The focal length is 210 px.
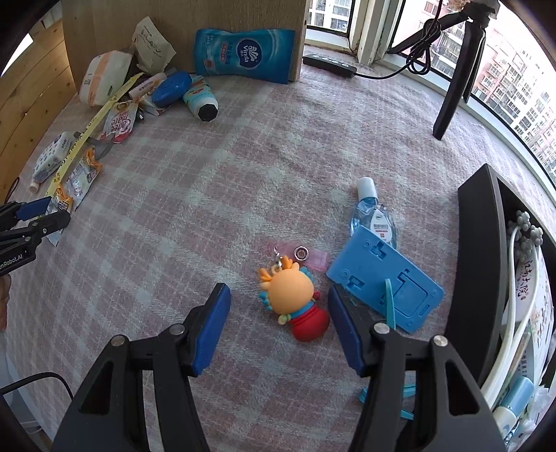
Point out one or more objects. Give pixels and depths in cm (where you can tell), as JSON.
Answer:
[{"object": "black container", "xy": [473, 264]}, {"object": "toy keychain", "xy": [293, 298], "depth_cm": 10.7}]

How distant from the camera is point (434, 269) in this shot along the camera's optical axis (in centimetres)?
12.7

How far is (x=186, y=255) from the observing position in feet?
0.432

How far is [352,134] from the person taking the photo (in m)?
0.168

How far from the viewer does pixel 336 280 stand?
120mm

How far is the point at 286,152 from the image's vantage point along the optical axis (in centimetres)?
15.9

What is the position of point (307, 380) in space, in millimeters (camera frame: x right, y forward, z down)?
(17, 105, 90)

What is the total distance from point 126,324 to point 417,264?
21.4cm

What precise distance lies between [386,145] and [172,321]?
220 mm

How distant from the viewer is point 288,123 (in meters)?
0.170

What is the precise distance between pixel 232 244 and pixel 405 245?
0.119 m

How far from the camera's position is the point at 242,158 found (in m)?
0.157

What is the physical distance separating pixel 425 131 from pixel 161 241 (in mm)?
273

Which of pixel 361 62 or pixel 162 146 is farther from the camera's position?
pixel 361 62

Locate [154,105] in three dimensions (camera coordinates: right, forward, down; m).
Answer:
(-0.139, 0.178, -0.141)

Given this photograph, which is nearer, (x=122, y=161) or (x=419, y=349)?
(x=419, y=349)

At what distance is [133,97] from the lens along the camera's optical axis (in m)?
0.184

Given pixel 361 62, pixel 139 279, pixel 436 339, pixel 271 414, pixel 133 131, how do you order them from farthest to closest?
pixel 361 62 > pixel 133 131 > pixel 139 279 > pixel 271 414 > pixel 436 339
